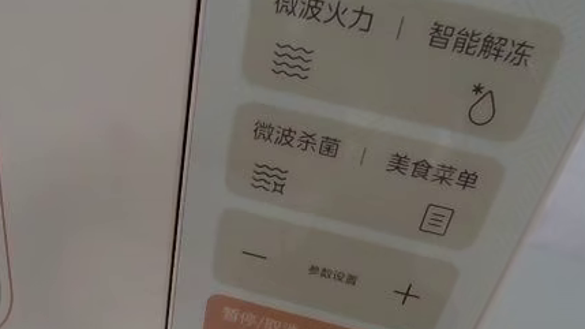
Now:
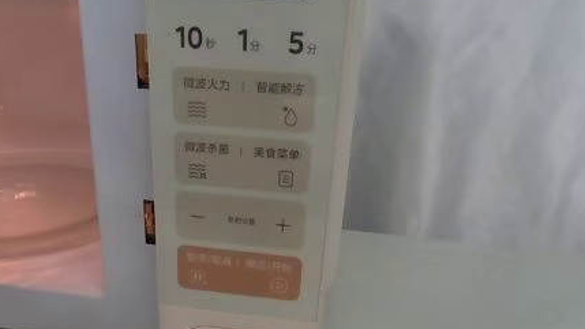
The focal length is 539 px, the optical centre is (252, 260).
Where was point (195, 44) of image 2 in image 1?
out of view
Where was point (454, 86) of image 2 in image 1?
hidden
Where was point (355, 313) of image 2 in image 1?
out of view
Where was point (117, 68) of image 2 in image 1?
out of view
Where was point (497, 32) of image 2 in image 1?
out of view
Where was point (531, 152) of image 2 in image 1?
out of view
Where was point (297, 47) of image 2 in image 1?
out of view
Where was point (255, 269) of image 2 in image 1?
out of view
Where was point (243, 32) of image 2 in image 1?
out of view
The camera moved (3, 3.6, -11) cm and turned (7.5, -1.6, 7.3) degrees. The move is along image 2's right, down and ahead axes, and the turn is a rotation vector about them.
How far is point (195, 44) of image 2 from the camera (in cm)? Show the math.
Match in image 1: out of view, so can't triangulate
Estimated depth ~ 21.2 cm
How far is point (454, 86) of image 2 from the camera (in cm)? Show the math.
Match in image 1: hidden, so can't triangulate
Estimated depth ~ 53.4 cm
